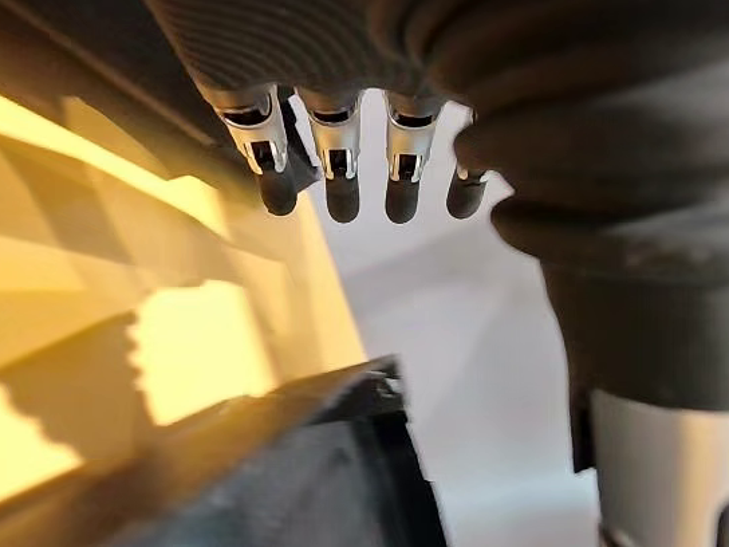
How far does the camera sit from pixel (255, 148)? (Unit: mm) Answer: 129
For this image, is pixel (416, 164) less than 90 mm away from the camera? Reply YES or NO. Answer: NO.
Pixel (659, 522) is how far from the camera? (Unit: mm) Answer: 57
I'd like the distance from the camera to pixel (44, 172). (Unit: mm) Answer: 120
As seen in the photo, which lies farther from the camera: pixel (611, 22) or pixel (312, 30)? Answer: pixel (312, 30)
How far away from the viewer does pixel (0, 288) sit? (Unit: mm) Answer: 98
How distant is pixel (659, 522) from pixel (255, 148)? (Unit: mm) Answer: 130
What is the distance between pixel (312, 30) and pixel (611, 22), measured point to point? (Unit: mm) Answer: 51
